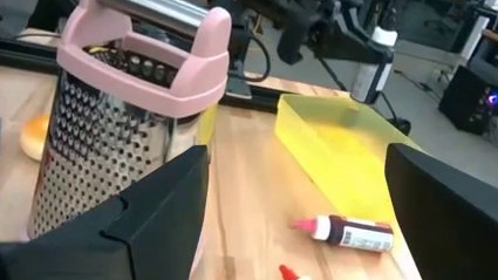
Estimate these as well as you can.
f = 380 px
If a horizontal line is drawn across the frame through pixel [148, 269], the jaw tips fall above it.
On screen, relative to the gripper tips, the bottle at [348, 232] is lower.
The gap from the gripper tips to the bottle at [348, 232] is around 374 millimeters.
